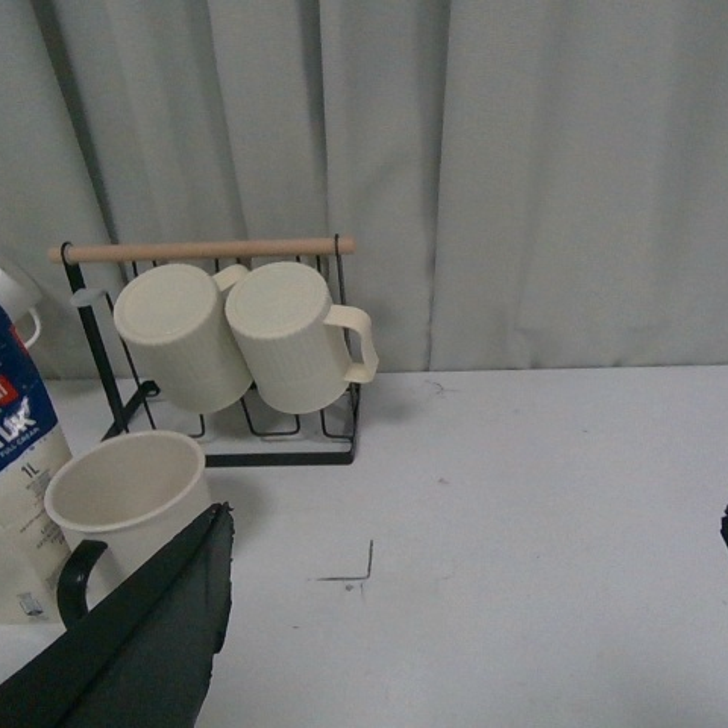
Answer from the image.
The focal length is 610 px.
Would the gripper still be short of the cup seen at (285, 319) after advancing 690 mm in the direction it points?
No
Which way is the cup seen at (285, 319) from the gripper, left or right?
Left
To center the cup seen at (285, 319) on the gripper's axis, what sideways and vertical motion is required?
Left by 91 mm, then down by 108 mm
